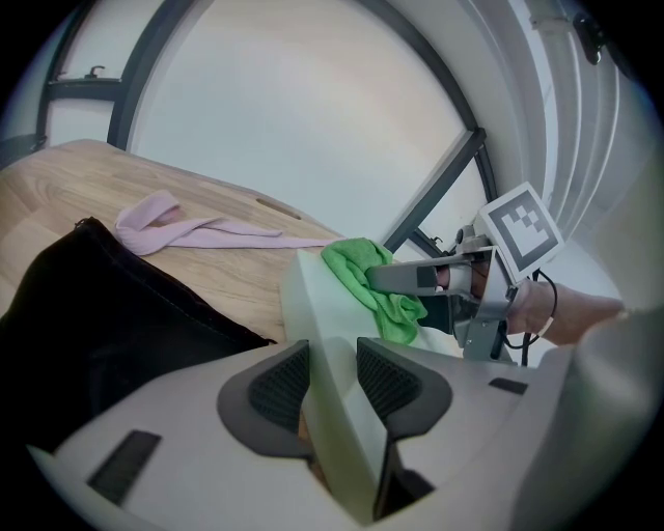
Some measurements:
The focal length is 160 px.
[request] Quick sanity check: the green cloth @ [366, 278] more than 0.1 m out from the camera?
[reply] yes
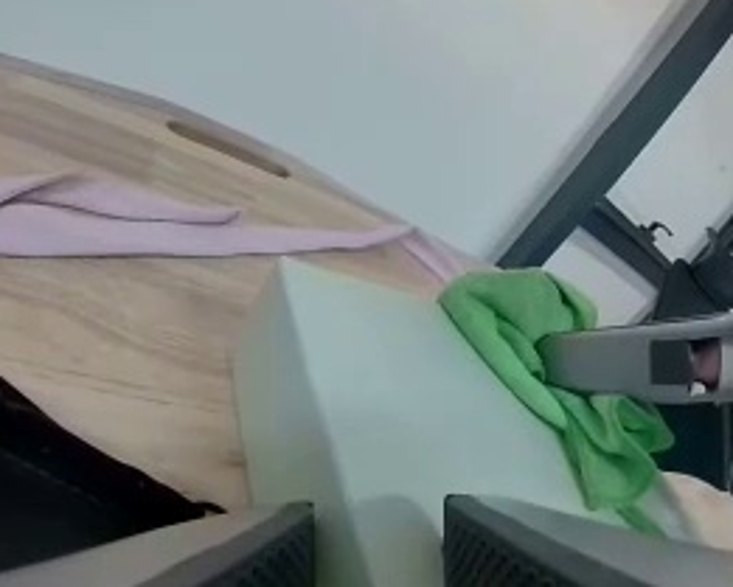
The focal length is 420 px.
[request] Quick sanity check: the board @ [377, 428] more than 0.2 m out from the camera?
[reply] no
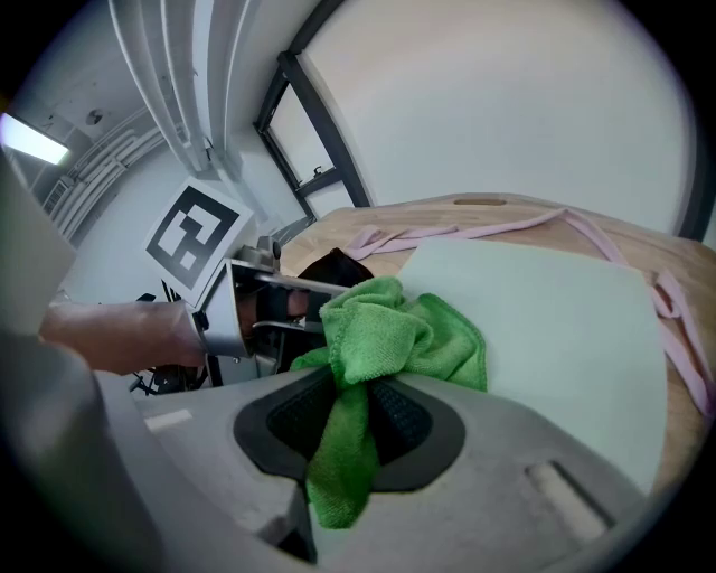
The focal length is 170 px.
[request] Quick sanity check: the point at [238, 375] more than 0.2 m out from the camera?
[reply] no
